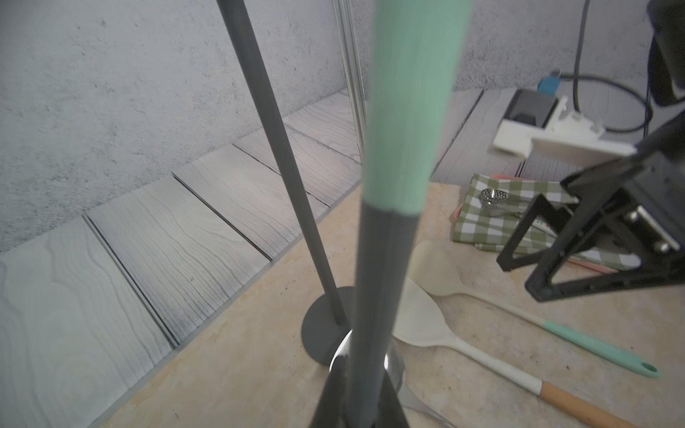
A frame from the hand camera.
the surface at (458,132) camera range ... 61.5 cm.
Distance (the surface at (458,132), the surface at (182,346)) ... 74.2 cm.
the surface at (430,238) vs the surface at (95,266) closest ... The surface at (95,266).
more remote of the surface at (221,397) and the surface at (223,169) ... The surface at (223,169).
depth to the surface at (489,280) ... 40.4 cm.
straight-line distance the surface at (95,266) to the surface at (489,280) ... 60.6 cm.
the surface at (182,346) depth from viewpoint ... 42.4 cm.
